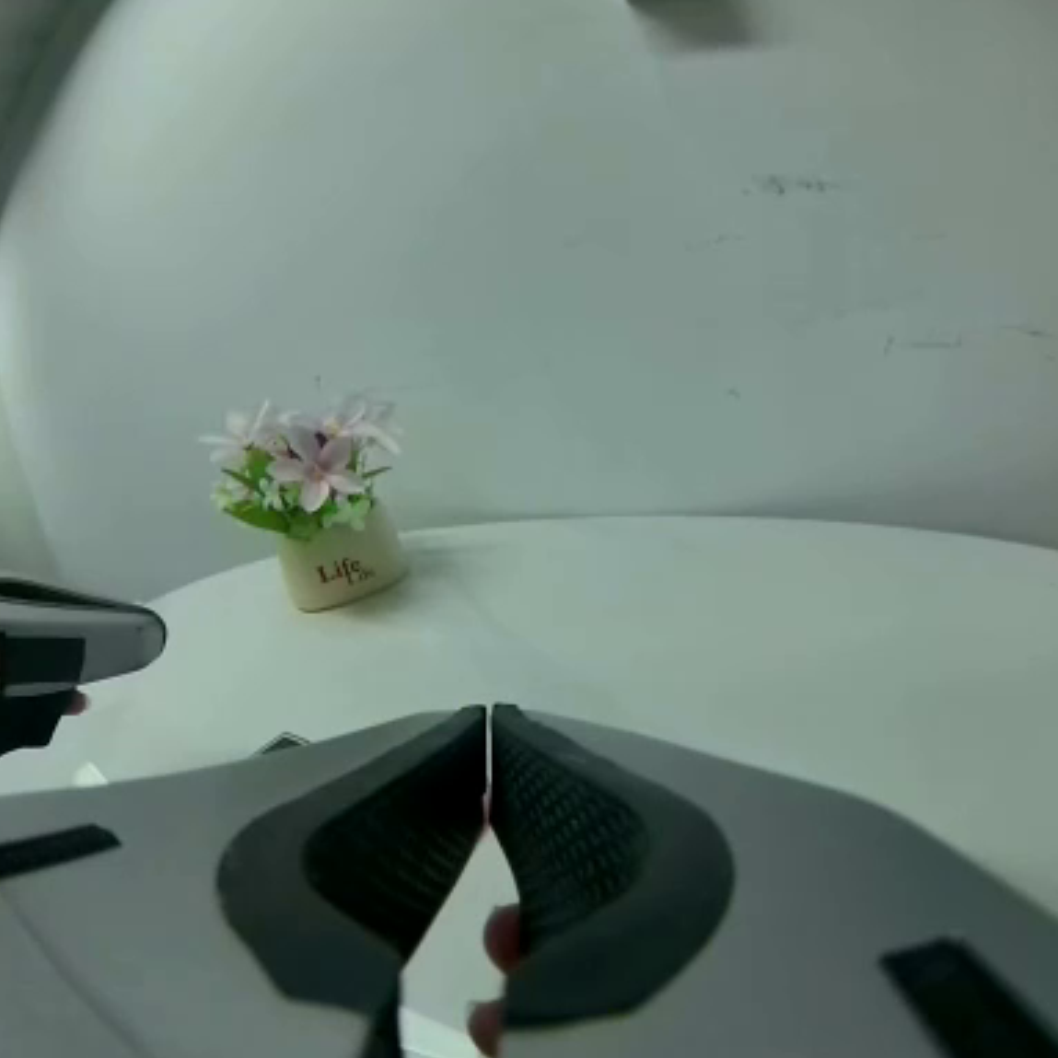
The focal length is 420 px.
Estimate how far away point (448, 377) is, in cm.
46.7
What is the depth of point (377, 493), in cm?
56.8
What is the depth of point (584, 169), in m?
0.334
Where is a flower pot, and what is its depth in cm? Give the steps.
Location: (341, 564)
Endpoints: (284, 581), (399, 540)
Apparent size = √((399 − 284)² + (581 − 540)²) = 122 px
Real size ≈ 11.6 cm
Distance = focal length × real size / apparent size = 420 × 11.6 / 122 = 39.9 cm
